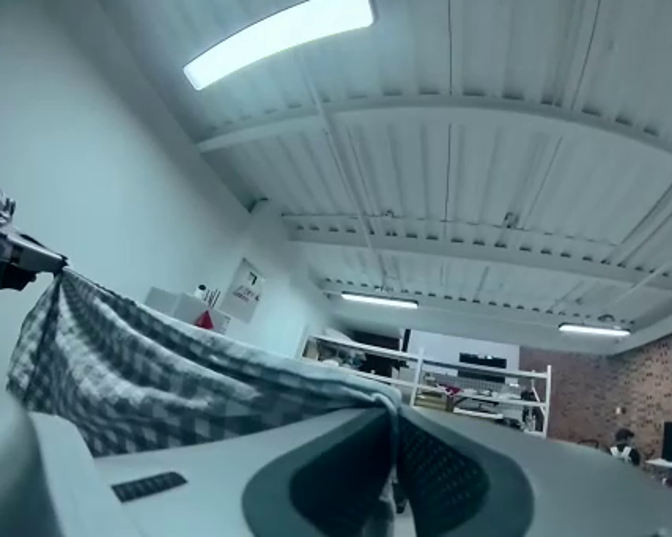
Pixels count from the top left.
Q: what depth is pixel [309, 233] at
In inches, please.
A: It's about 120.6in away.
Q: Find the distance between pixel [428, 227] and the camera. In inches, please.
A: The depth is 88.8in.
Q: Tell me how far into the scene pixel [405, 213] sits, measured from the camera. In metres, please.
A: Roughly 2.214m.
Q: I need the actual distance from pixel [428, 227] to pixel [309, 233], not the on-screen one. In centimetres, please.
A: About 150.4cm, straight-line.
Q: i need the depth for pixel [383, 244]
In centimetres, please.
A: It's 258.8cm away.
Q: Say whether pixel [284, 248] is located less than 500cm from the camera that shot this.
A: yes
